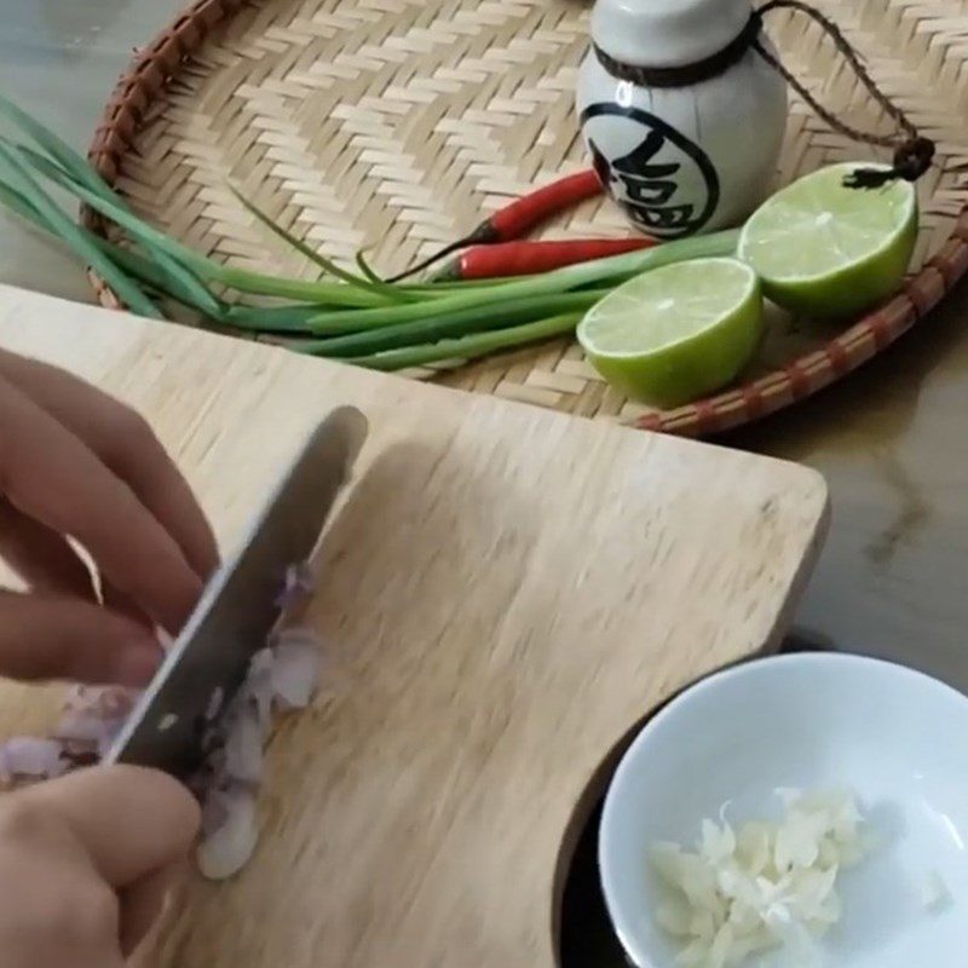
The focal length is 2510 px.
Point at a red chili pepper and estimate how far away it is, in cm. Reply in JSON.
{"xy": [533, 258], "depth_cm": 76.1}
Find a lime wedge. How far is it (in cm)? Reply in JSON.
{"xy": [676, 329], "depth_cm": 69.5}
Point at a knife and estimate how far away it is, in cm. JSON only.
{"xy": [238, 606], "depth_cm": 60.3}
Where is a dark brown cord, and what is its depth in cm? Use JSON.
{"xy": [685, 69], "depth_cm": 71.6}
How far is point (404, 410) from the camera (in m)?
0.672
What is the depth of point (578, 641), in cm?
61.9
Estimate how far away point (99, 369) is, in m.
0.703
